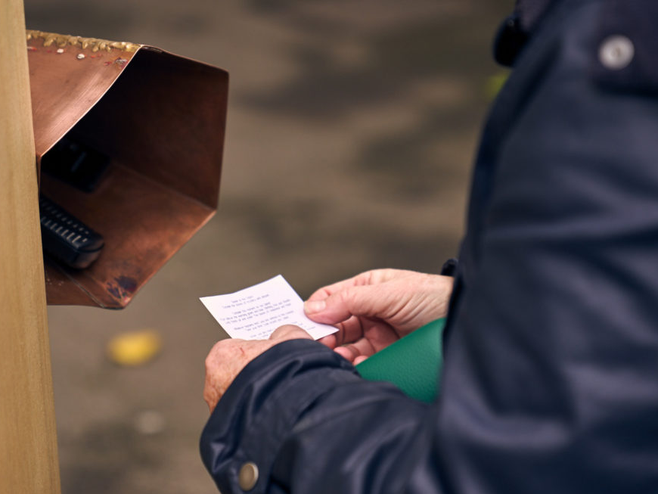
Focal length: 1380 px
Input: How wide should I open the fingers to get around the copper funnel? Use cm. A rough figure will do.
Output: 20
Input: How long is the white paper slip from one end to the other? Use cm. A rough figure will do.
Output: 11
